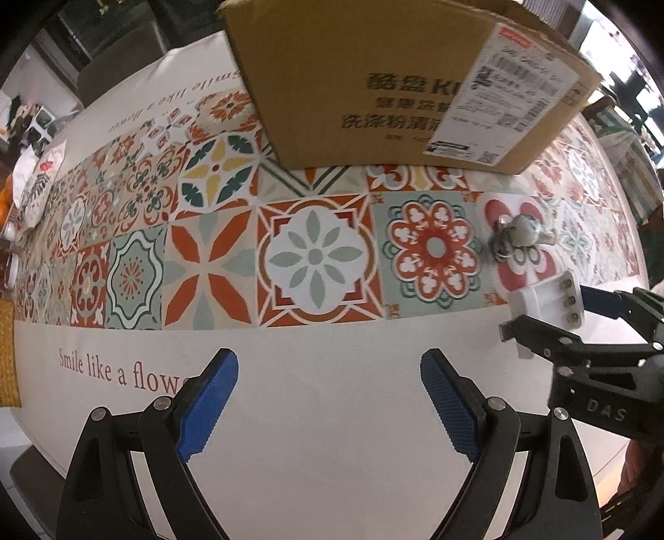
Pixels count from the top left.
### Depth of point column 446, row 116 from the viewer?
About 5.0 inches from the camera.

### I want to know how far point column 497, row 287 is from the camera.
Close to 6.6 inches.

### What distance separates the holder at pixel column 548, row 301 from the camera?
Looks like 5.1 inches.

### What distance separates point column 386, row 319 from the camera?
It's roughly 6.7 inches from the lens.

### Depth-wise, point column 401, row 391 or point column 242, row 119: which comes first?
That's point column 401, row 391.

